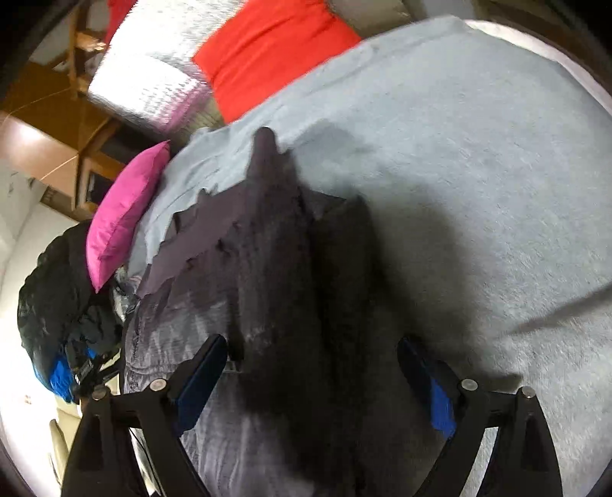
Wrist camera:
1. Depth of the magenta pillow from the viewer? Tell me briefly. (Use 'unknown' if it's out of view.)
That's 17.2 inches.
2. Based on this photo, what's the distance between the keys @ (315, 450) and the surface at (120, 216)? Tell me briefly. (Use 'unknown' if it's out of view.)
unknown
